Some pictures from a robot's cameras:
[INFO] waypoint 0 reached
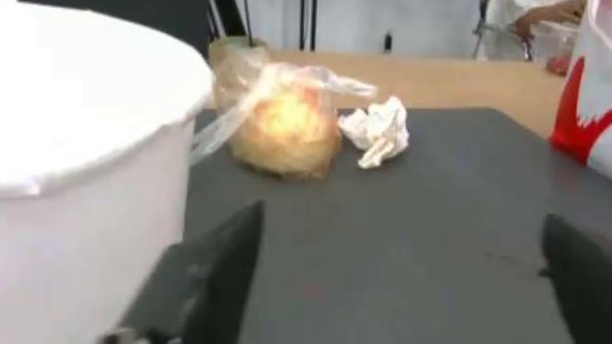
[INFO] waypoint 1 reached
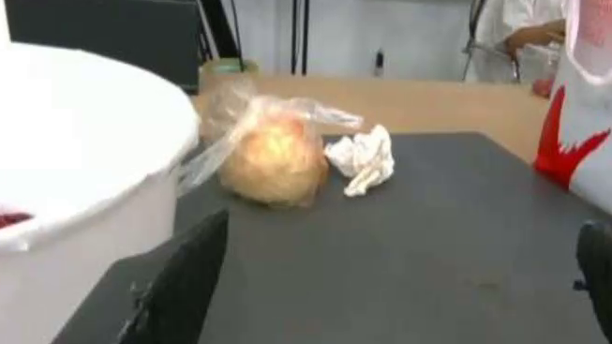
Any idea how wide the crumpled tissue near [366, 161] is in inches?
2.1
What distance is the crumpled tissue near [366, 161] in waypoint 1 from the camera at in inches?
16.4
